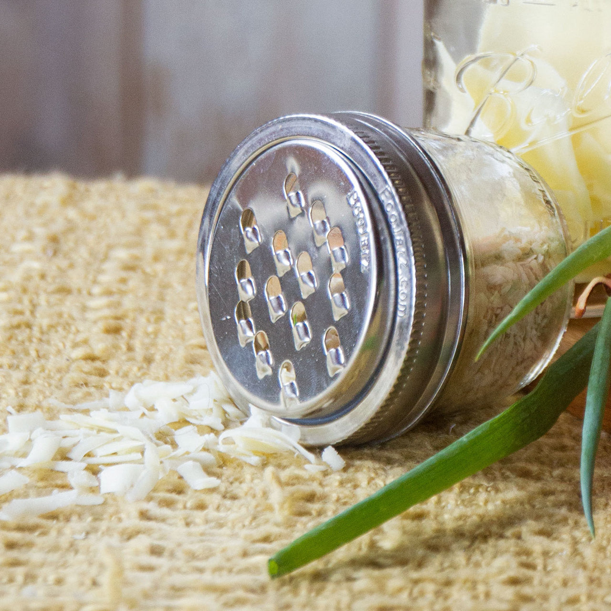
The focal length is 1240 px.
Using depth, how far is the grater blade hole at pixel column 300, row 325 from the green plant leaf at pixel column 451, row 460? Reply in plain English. Somewhere around 2.2 inches.
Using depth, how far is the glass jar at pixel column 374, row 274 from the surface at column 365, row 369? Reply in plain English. Somewhere around 0.8 inches.
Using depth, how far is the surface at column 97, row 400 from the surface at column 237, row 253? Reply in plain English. Somewhere around 2.0 inches.
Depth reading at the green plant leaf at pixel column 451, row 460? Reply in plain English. I'd say 9.3 inches.
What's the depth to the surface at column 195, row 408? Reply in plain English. It's 11.7 inches away.
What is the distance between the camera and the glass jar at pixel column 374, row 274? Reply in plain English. It's 10.1 inches away.
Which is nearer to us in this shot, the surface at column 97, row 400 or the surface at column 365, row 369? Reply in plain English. The surface at column 365, row 369 is the nearer one.
